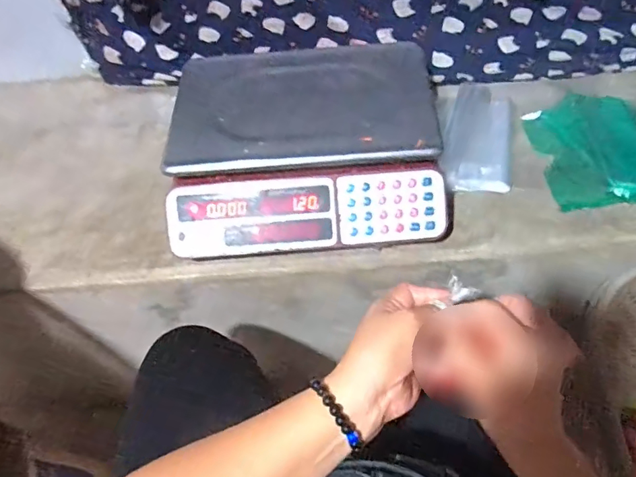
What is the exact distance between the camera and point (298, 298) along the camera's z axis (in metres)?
0.732

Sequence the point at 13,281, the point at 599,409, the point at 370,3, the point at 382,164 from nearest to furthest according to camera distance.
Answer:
the point at 382,164 < the point at 13,281 < the point at 370,3 < the point at 599,409

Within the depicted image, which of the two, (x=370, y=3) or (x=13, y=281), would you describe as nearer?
(x=13, y=281)

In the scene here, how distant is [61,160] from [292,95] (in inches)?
15.09

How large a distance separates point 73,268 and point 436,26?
0.656 m

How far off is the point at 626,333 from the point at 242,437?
0.773 m

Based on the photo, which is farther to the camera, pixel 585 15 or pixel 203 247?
pixel 585 15

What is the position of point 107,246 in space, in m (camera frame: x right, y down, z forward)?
(-0.286, 0.012, 0.682)

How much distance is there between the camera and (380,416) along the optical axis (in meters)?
0.330

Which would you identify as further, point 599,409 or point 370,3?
point 599,409

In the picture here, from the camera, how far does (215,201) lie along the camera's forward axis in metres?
0.615

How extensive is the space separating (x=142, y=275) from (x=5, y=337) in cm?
35.6

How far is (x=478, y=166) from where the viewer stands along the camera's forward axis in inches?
26.75

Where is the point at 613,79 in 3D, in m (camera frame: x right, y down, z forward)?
(0.496, -0.267, 0.785)

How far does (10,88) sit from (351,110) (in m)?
0.636

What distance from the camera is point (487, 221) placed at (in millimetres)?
640

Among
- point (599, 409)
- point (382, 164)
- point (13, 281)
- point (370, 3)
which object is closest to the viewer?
point (382, 164)

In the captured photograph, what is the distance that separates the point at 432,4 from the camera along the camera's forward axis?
0.763 metres

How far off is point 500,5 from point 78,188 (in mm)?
720

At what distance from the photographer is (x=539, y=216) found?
0.631m

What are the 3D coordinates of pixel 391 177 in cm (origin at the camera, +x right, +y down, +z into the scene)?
(9.1, -7.5, 59.3)

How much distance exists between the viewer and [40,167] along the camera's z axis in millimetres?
793

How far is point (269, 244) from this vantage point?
615mm
